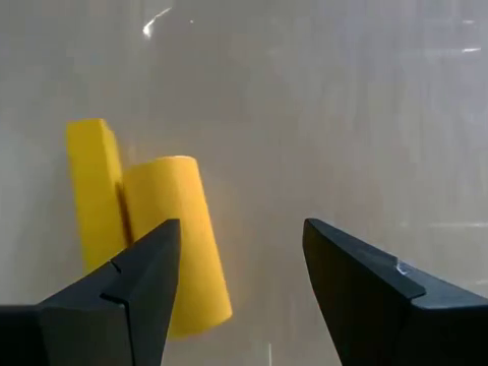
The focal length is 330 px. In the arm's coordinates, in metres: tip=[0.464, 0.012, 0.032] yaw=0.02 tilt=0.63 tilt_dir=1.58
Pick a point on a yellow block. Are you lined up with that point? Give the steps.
Yellow block: pixel (93, 154)
Where the gripper would land if lowered vertically: (243, 243)
Error right in the image ~ -0.056 m
Error up in the image ~ 0.030 m
Image right, in the arm's axes = (cos(yaw), sin(yaw)) = (cos(0.02), sin(0.02)) = (1.000, 0.020)
Image up, in the arm's axes = (-sin(yaw), cos(yaw)) = (-0.020, 1.000)
Move = error right * image right + error up * image up = -0.056 * (1.000, 0.020) + 0.030 * (-0.020, 1.000) = (-0.057, 0.029) m
Target = tip + move = (0.464, 0.012) + (-0.057, 0.029) = (0.407, 0.041) m
Distance to move = sqrt((-0.057)**2 + 0.029**2) = 0.064 m
Lined up (within 0.02 m)? 0.064 >= 0.02, so no
